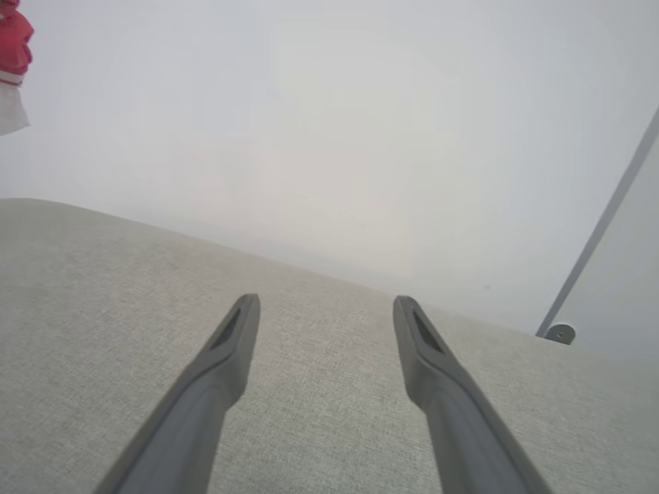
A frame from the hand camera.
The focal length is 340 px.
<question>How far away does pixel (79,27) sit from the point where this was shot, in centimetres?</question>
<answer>About 54.6 centimetres.</answer>
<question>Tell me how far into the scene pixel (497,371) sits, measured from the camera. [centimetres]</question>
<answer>Looks like 29.0 centimetres.</answer>
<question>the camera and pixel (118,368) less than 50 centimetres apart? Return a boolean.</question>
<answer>true</answer>
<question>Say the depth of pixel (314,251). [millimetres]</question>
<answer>Pixel (314,251) sits about 613 millimetres away.</answer>
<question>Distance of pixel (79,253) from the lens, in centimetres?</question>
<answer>That's 36.3 centimetres.</answer>
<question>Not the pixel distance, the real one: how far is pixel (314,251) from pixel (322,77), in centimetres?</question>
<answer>About 28.4 centimetres, straight-line.</answer>
